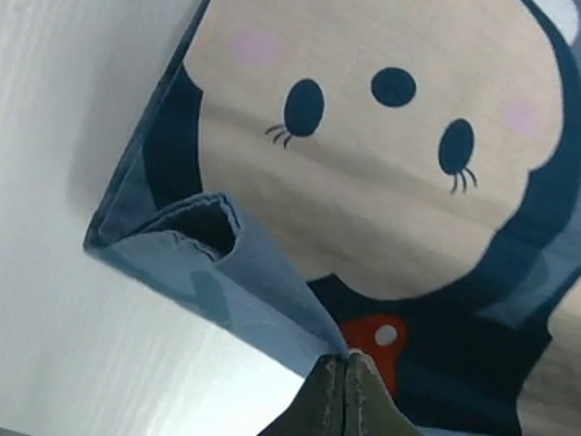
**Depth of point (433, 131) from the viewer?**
0.225 metres

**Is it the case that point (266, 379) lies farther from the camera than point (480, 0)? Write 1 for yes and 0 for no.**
1

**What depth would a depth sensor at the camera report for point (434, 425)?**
0.271 metres

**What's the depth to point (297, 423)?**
0.097 metres

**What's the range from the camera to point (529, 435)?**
0.284 metres

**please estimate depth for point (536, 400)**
0.279 metres

